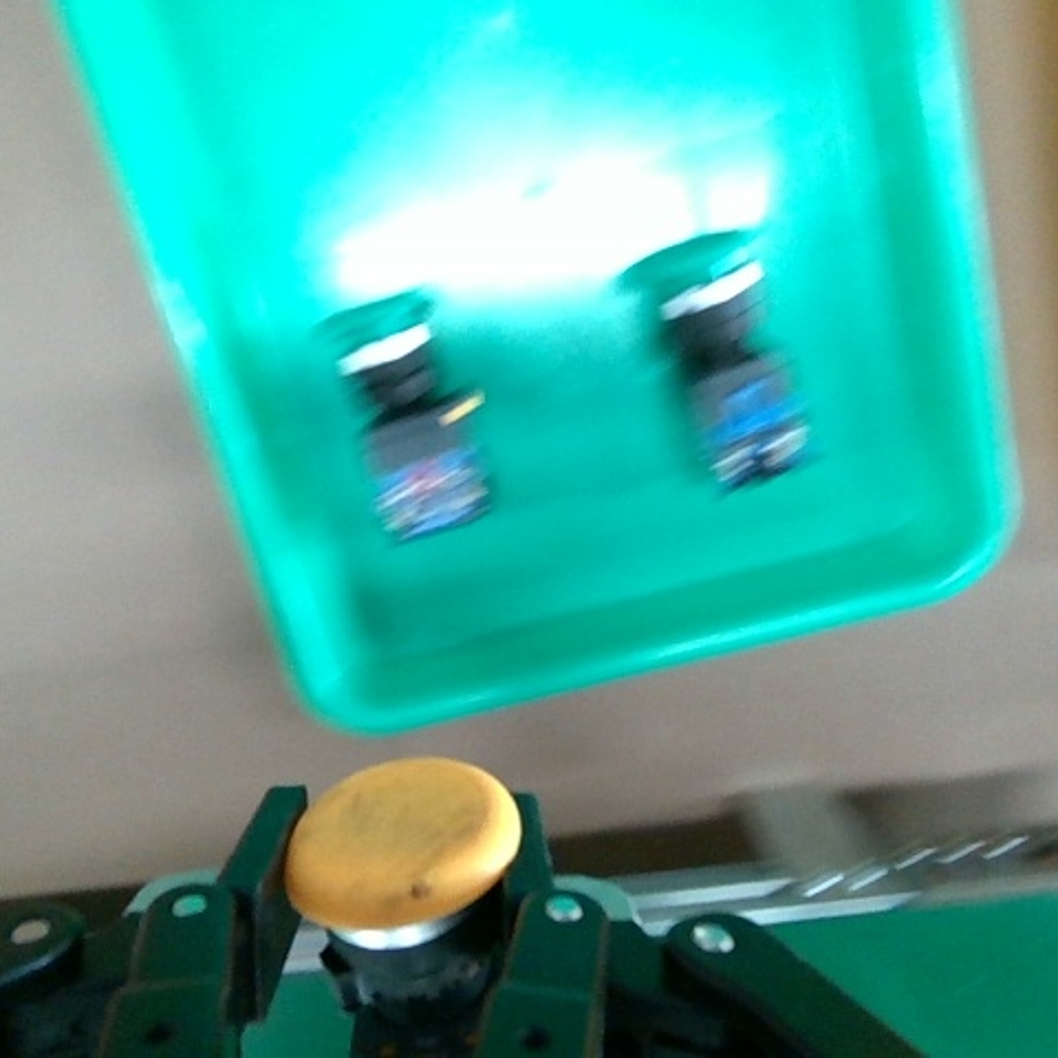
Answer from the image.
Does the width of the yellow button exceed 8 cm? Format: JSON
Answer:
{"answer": false}
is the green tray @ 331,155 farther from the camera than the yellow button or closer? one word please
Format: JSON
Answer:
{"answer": "farther"}
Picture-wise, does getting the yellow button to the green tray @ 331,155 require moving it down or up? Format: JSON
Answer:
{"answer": "up"}
